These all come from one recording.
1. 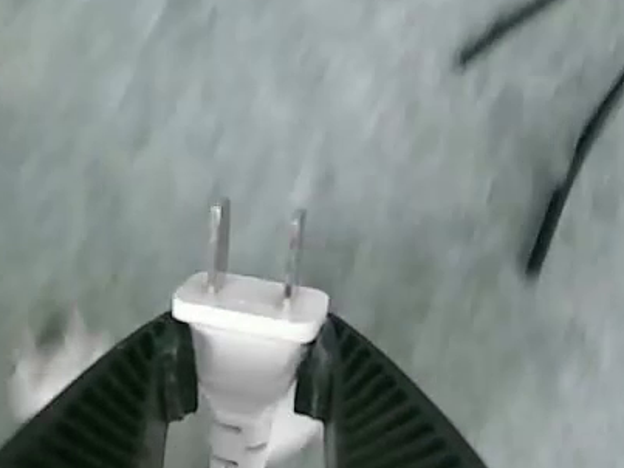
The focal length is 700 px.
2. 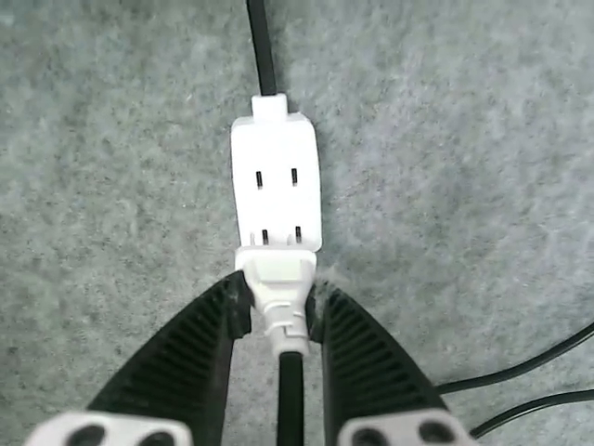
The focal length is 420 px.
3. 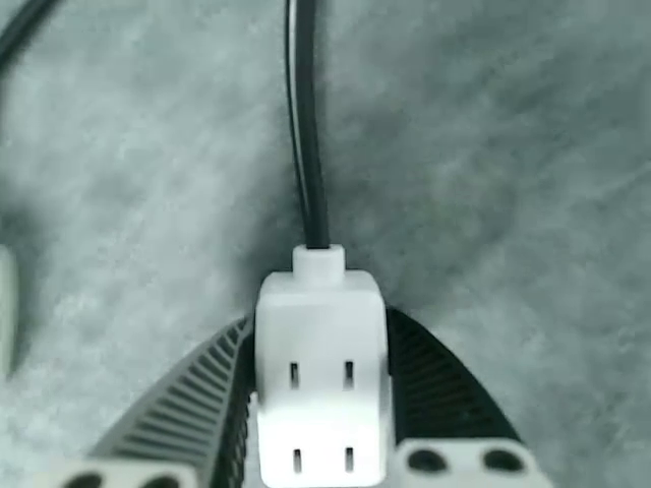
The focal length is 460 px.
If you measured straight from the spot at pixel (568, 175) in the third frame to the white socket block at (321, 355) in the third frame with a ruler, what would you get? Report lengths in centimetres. 7.1 cm
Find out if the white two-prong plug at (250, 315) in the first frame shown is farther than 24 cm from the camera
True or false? false
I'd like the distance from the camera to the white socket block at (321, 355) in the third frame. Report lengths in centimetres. 9.9 cm
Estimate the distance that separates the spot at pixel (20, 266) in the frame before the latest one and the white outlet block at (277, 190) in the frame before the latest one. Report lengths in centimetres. 10.9 cm
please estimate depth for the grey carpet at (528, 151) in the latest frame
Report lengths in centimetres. 10.6 cm
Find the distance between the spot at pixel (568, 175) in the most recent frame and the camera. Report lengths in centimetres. 10.9 cm
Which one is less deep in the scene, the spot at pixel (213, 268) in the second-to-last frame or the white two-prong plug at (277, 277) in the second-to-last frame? the white two-prong plug at (277, 277) in the second-to-last frame
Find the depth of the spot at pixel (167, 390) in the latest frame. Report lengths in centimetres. 9.2 cm
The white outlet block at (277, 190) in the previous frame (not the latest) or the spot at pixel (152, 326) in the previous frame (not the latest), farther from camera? the spot at pixel (152, 326) in the previous frame (not the latest)
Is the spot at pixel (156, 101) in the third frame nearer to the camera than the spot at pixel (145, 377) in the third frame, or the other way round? the spot at pixel (156, 101) in the third frame
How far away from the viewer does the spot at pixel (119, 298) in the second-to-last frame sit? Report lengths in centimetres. 17.8 cm
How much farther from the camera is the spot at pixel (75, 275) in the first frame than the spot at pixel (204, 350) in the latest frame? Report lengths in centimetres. 7.6 cm
